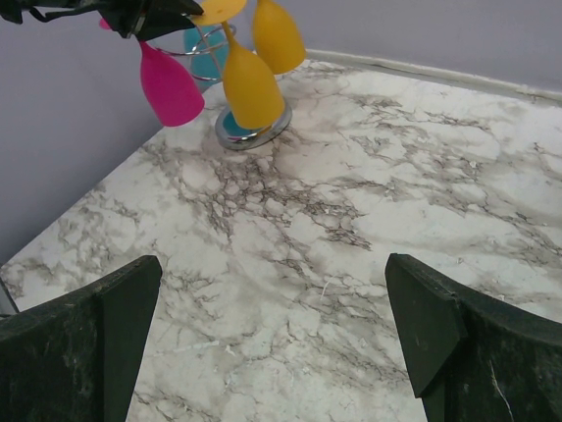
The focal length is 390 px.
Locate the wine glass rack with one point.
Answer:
[274,131]

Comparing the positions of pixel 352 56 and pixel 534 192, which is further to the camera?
pixel 352 56

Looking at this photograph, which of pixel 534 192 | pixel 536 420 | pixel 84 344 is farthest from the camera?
pixel 534 192

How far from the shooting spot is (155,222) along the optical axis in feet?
2.111

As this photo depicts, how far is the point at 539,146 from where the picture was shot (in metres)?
0.493

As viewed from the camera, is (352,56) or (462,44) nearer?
(462,44)

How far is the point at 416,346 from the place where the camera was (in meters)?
0.116

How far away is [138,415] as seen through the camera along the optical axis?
1.455 ft

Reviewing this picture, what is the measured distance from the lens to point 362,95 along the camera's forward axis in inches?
26.64

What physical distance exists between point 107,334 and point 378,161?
0.511 metres

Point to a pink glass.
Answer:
[169,86]

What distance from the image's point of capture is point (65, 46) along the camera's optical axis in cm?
68.3

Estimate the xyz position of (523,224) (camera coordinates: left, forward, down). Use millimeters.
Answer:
(-279, 434, 15)

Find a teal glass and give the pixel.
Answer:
[203, 66]

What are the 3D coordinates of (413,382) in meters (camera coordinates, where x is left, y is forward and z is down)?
(-0.042, 0.121, 0.055)

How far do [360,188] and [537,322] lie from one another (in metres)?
0.474

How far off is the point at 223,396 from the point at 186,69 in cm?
50.5

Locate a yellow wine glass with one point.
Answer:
(251,84)

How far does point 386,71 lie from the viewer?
27.75 inches

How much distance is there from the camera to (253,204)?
596 mm

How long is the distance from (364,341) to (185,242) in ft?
1.013
